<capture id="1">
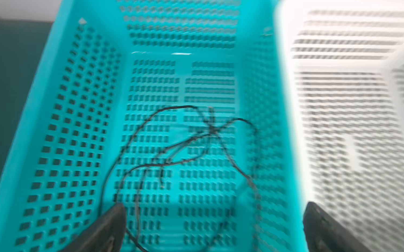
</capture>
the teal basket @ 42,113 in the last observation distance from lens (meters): 0.188
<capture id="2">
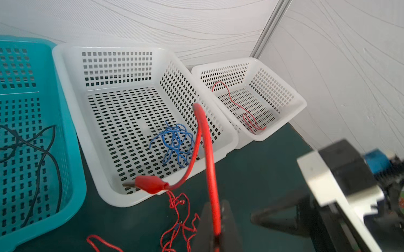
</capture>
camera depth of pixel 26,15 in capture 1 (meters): 0.345
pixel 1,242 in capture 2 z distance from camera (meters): 0.191
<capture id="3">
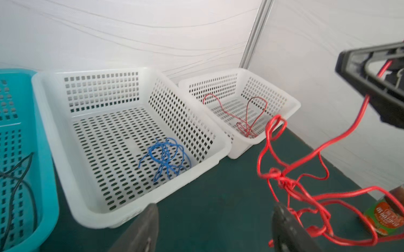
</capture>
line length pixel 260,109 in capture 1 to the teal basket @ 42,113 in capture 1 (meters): 0.232
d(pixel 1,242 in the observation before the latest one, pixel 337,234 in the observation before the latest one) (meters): 0.313
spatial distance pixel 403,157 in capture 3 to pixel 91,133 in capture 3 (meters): 0.795
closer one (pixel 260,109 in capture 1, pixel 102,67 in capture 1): pixel 260,109 in capture 1
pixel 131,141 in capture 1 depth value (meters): 0.277
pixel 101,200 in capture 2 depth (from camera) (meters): 0.332
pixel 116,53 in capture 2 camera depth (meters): 0.440
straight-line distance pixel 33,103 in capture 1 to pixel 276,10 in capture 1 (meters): 0.270
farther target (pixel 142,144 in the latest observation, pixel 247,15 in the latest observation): pixel 247,15 in the latest observation
